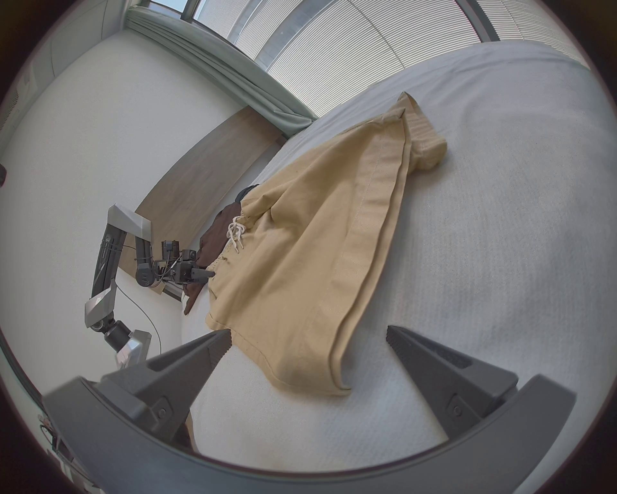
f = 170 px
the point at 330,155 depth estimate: 16.0 cm.
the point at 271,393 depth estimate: 10.1 cm.
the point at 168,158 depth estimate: 78.9 cm.
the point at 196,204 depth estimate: 88.8 cm.
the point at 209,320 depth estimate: 18.9 cm.
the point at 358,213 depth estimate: 10.6 cm.
